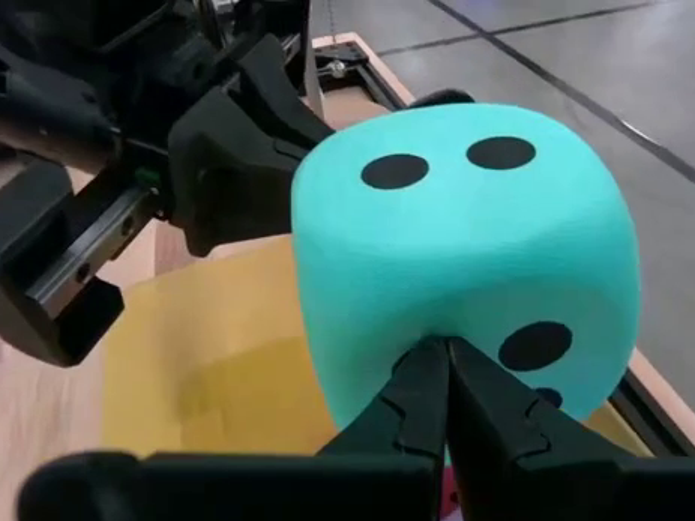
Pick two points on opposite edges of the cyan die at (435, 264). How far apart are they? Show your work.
Actual span ≈ 7.9 cm
Opposite edges: (297, 270), (636, 256)
Span in the image = √((636 − 297)² + (270 − 256)²) = 339 px
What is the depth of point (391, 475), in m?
0.035
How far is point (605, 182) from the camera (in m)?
0.112
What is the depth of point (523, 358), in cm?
11.7
